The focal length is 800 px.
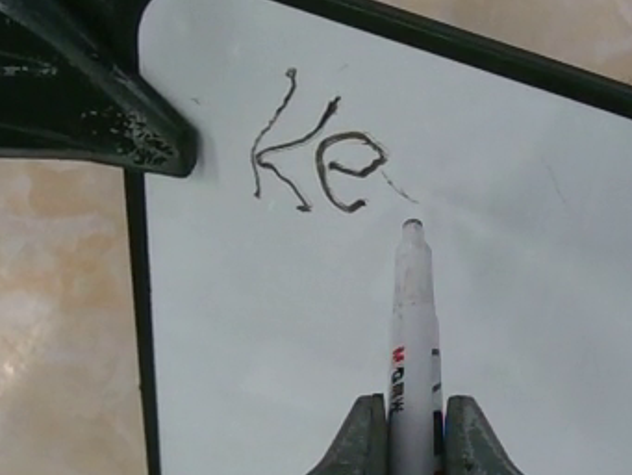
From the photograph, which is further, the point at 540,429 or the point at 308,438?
the point at 308,438

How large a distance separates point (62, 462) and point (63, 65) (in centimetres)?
27.5

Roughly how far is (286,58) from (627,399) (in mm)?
130

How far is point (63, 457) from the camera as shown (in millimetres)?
418

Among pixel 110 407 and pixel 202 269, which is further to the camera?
pixel 110 407

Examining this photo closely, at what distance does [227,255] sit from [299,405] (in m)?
0.064

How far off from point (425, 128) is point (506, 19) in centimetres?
25.3

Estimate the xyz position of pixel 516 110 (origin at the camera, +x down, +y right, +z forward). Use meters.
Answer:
(-0.028, 0.044, 0.174)

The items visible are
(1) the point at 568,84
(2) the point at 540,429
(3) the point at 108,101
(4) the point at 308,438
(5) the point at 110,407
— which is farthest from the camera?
(5) the point at 110,407

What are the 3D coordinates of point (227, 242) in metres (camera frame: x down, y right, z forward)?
(0.002, -0.024, 0.231)

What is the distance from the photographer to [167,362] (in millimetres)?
278

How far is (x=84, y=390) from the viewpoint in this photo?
42.1 centimetres

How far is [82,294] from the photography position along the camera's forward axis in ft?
1.400

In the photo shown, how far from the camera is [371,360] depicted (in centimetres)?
24.2

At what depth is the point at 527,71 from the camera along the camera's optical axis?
16.9cm

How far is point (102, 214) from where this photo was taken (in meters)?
0.430

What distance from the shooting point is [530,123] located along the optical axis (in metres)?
0.175

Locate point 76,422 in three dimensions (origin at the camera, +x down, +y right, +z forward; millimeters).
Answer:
(93, -118, 419)

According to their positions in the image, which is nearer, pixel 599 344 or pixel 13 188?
pixel 599 344

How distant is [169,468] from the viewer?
1.054 feet

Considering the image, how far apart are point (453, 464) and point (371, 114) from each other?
0.348 ft

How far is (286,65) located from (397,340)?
71 mm

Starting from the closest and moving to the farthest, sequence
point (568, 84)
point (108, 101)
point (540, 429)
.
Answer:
point (568, 84) < point (108, 101) < point (540, 429)
